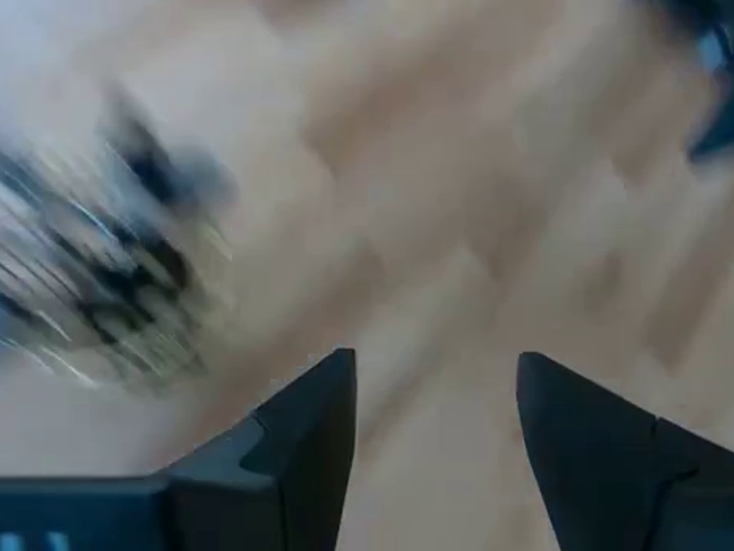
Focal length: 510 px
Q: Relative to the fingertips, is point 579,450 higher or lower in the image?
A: lower
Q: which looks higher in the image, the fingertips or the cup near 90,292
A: the cup near 90,292
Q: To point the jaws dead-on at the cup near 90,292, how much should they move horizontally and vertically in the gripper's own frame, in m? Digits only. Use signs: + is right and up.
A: [-0.169, -0.035]
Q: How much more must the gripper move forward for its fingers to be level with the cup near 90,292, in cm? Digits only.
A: 14.7
